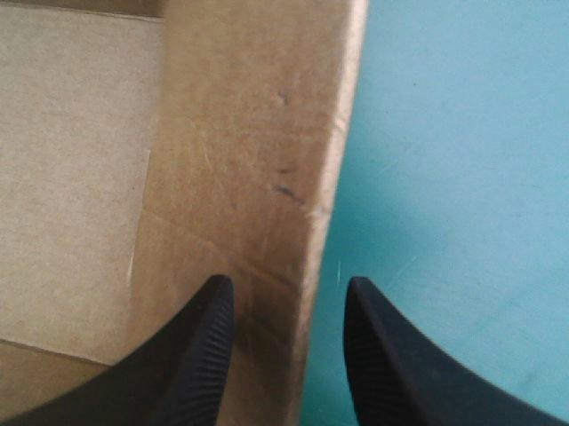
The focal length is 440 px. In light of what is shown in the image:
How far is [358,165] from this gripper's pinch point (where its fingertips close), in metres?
0.10

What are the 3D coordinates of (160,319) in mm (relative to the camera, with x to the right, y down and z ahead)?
(-52, 54, 187)

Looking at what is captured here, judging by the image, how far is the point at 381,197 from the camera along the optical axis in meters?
0.20

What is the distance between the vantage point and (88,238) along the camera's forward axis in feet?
0.71

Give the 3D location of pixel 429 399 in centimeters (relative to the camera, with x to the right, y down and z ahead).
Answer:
(2.2, 3.1, 6.6)

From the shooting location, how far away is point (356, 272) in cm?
20.7

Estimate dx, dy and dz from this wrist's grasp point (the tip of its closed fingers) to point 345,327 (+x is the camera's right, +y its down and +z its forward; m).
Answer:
(0.015, 0.004, -0.006)

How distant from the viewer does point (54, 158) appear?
0.707 feet

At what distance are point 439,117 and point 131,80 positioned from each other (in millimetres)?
144

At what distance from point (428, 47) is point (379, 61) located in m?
0.02

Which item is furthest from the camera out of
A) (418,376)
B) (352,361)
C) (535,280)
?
(535,280)

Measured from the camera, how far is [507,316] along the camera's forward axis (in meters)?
0.19

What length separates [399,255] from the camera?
202 millimetres

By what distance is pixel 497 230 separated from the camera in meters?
0.20

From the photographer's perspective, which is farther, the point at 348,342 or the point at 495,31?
the point at 495,31

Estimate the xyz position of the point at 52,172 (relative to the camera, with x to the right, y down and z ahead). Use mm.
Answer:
(-113, -10, 216)

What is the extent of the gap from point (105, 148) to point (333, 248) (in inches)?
4.68

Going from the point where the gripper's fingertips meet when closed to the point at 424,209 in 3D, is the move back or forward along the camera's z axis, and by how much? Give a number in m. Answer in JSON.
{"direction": "forward", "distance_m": 0.079}

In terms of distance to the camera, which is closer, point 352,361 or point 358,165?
point 352,361

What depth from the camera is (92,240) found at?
215 millimetres

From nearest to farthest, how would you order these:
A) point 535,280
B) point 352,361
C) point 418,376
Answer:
point 418,376 < point 352,361 < point 535,280

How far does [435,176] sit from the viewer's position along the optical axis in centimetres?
20.1

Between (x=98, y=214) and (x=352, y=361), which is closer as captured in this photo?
(x=352, y=361)

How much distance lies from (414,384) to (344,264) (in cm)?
13.7

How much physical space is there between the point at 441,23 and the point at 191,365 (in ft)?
0.61

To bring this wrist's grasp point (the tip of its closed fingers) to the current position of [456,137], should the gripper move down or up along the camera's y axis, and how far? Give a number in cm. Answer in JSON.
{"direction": "up", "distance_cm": 5.7}

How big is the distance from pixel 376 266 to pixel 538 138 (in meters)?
0.09
